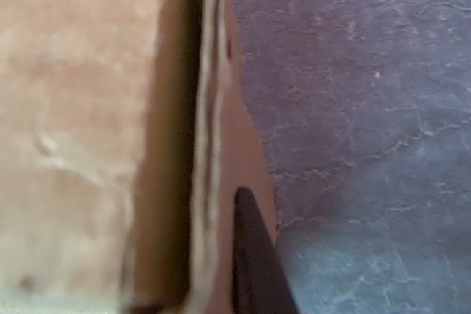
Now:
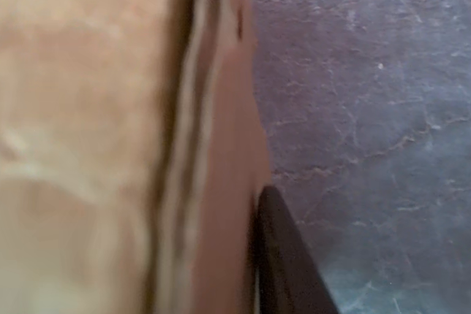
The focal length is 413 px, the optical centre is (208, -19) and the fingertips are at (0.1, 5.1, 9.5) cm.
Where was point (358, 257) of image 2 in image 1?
[352, 253]
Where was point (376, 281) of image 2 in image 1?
[368, 275]
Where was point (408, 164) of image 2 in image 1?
[401, 167]
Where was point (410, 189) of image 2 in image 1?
[403, 191]
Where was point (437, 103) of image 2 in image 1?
[430, 111]
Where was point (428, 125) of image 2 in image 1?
[421, 131]
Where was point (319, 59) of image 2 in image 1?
[320, 67]
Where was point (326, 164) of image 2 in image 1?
[324, 166]
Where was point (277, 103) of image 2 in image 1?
[280, 108]
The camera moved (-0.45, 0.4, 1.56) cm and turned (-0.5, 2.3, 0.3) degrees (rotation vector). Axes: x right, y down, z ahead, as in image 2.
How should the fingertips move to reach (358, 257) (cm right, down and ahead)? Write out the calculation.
In image 1: (352, 253)
Lens distortion: small
Without the rotation = (352, 253) rotated by (0.5, -2.3, -0.3) degrees = (334, 244)
Parallax in x = 334 - 358 = -24 px
Pixels from centre = 334 - 208 = 126 px
Depth = (focal length × move right - pixels from centre × move ahead) / parallax = (413 × (-0.45) - 126 × 1.56) / (-24) = (-185.85 - 196.56) / (-24) = -382.41 / (-24) = 15.9 cm
Right of the camera ≈ 5.9 cm
Down from the camera ≈ 9.9 cm
Offset = (right, down, depth) - fingertips = (5.9, 9.9, 15.9) - (0.1, 5.1, 9.5) = (5.8, 4.8, 6.4) cm
Between the fingers? no
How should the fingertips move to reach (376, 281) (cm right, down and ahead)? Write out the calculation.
In image 1: (368, 275)
Lens distortion: small
Without the rotation = (368, 275) rotated by (0.5, -2.3, -0.3) degrees = (350, 265)
Parallax in x = 350 - 376 = -26 px
Pixels from centre = 350 - 208 = 142 px
Depth = (focal length × move right - pixels from centre × move ahead) / parallax = (413 × (-0.45) - 142 × 1.56) / (-26) = (-185.85 - 221.52) / (-26) = -407.37 / (-26) = 15.7 cm
Right of the camera ≈ 6.4 cm
Down from the camera ≈ 10.7 cm
Offset = (right, down, depth) - fingertips = (6.4, 10.7, 15.7) - (0.1, 5.1, 9.5) = (6.3, 5.6, 6.2) cm
Between the fingers? no
